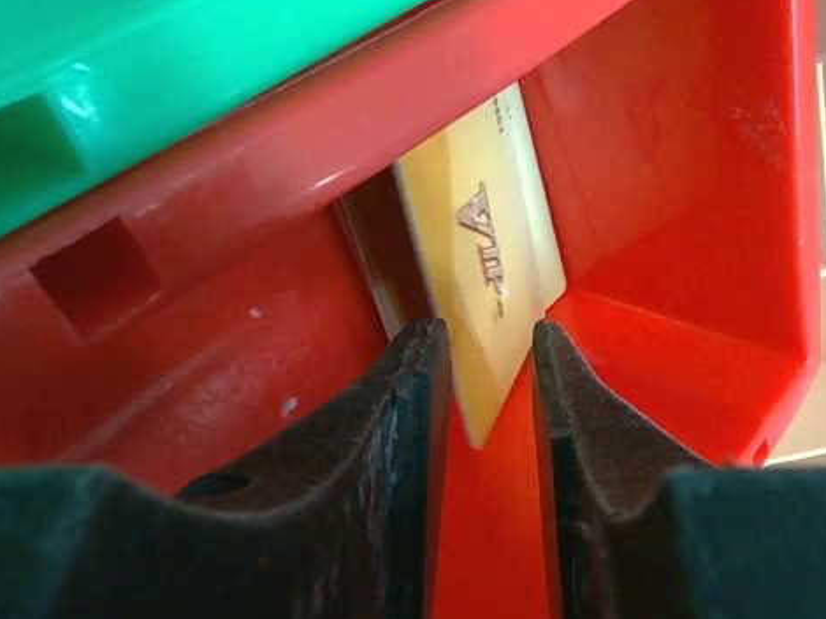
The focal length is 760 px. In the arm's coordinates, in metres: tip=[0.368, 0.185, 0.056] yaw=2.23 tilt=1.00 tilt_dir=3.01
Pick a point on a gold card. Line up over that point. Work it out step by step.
Gold card: pixel (487, 243)
Going straight down, the gripper lands at: (385, 300)
Offset right in the image ~ 0.024 m
Offset up in the image ~ 0.010 m
Image right, in the arm's axes = (cos(yaw), sin(yaw)) = (cos(2.23), sin(2.23)) = (-0.612, 0.790)
Image up, in the arm's axes = (-sin(yaw), cos(yaw)) = (-0.790, -0.612)
Move = offset right * image right + offset up * image up = 0.024 * (-0.612, 0.790) + 0.010 * (-0.790, -0.612) = (-0.023, 0.013) m
Target = tip + move = (0.368, 0.185) + (-0.023, 0.013) = (0.345, 0.198) m
Length of the move = sqrt((-0.023)**2 + 0.013**2) = 0.026 m
Lined up before moving (within 0.02 m)? 0.026 >= 0.02, so no
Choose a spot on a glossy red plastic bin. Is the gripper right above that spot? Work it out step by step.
Glossy red plastic bin: pixel (682, 164)
Going straight down, the gripper lands at: (385, 300)
Offset right in the image ~ 0.045 m
Offset up in the image ~ 0.031 m
Image right, in the arm's axes = (cos(yaw), sin(yaw)) = (cos(2.23), sin(2.23)) = (-0.612, 0.790)
Image up, in the arm's axes = (-sin(yaw), cos(yaw)) = (-0.790, -0.612)
Move = offset right * image right + offset up * image up = 0.045 * (-0.612, 0.790) + 0.031 * (-0.790, -0.612) = (-0.052, 0.017) m
Target = tip + move = (0.368, 0.185) + (-0.052, 0.017) = (0.316, 0.202) m
Length of the move = sqrt((-0.052)**2 + 0.017**2) = 0.055 m
Lined up (within 0.02 m)? 0.055 >= 0.02, so no
